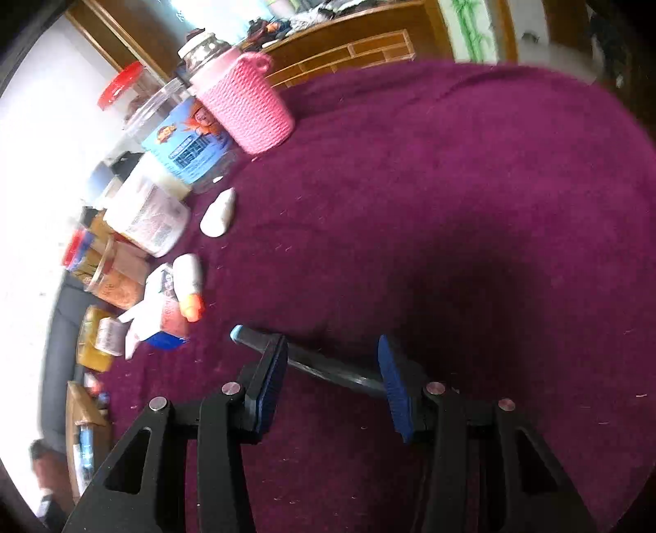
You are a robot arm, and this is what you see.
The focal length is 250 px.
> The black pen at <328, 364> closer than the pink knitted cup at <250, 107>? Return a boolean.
True
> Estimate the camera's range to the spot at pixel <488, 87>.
Approx. 19cm
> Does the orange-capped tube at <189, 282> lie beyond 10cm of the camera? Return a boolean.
True
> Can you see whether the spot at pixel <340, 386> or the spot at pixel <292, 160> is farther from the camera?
The spot at pixel <292, 160>
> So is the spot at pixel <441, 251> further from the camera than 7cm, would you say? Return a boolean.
True
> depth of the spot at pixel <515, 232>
Approx. 12cm
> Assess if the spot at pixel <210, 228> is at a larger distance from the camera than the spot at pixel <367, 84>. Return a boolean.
False
